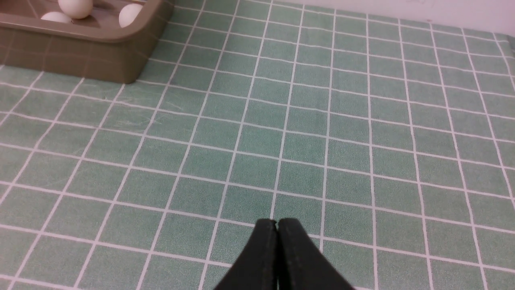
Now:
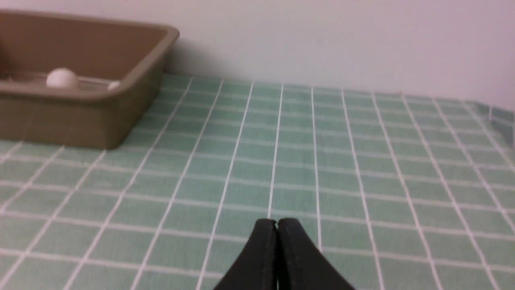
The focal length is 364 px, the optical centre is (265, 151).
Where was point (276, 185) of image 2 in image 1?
[288, 131]
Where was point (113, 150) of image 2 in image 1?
[132, 84]
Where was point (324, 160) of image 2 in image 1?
[337, 104]
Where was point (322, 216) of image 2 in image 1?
[329, 167]
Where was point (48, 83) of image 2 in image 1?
[61, 5]
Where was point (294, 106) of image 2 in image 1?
[314, 34]
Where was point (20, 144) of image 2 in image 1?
[41, 74]
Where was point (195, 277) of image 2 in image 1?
[212, 222]
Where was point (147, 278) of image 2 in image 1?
[171, 222]
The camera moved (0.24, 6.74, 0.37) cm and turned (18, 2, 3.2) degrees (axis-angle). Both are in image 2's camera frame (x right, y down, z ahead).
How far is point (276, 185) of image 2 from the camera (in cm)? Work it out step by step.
Same point in image 1: (288, 131)
Lens distortion: small
Without the rotation = (288, 131) rotated by (-18, -2, -3.2) degrees = (278, 246)
Shift in y = 246 - 185 = 61 px
Pixels from centre = 246 - 151 = 95 px
Depth = (focal length * move down - pixels from centre * move ahead) / shift = (364 * 6.74 - 95 * 0.37) / 61 = (2453.36 - 35.15) / 61 = 2418.21 / 61 = 39.6 cm
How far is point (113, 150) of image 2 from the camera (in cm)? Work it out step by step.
Same point in image 1: (132, 84)
Lens distortion: small
Without the rotation = (132, 84) rotated by (-18, -2, -3.2) degrees = (118, 207)
Shift in y = 207 - 150 = 57 px
Pixels from centre = 207 - 151 = 56 px
Depth = (focal length * move down - pixels from centre * move ahead) / shift = (364 * 6.74 - 56 * 0.37) / 57 = (2453.36 - 20.72) / 57 = 2432.64 / 57 = 42.7 cm
